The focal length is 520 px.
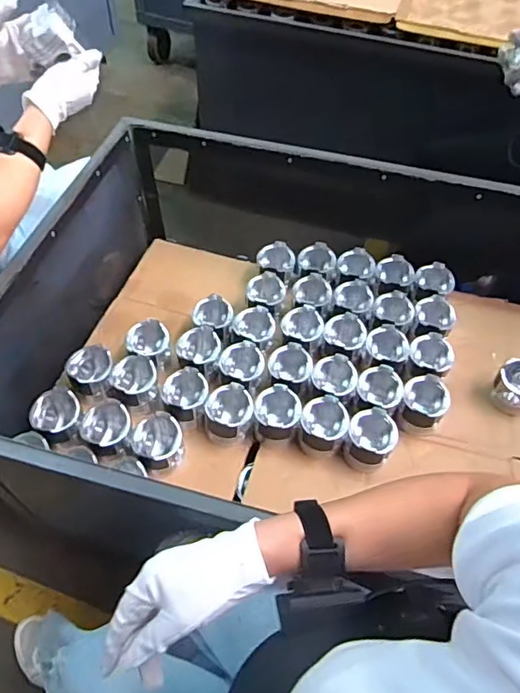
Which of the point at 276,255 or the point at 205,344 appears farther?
the point at 276,255

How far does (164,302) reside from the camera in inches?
45.22

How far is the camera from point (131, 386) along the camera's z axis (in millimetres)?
966

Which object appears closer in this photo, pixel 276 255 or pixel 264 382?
pixel 264 382

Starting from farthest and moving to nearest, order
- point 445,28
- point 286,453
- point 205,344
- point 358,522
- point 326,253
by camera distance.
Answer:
point 445,28 → point 326,253 → point 205,344 → point 286,453 → point 358,522

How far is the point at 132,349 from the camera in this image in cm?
98.8

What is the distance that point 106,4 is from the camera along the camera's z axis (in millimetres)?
2075

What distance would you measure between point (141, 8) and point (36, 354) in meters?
1.955

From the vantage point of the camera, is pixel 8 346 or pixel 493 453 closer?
pixel 493 453

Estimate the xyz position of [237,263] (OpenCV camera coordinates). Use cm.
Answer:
(-5.5, -20.2, 125.9)

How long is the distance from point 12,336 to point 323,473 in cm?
66.4

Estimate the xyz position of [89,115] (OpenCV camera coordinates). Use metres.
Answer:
(-0.670, -0.905, 2.042)

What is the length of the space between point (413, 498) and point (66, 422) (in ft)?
2.247

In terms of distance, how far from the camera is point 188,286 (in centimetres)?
119.0

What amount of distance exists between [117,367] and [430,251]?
0.943 metres

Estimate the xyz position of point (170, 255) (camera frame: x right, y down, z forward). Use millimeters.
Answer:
(-212, -217, 1239)

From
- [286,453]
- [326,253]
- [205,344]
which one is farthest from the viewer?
[326,253]

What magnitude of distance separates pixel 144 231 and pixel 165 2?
5.441 ft

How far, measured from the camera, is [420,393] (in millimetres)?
972

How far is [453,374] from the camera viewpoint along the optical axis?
97.5 centimetres

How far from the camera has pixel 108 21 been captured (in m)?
2.098

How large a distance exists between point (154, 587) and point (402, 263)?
879mm

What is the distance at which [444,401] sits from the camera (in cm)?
92.4
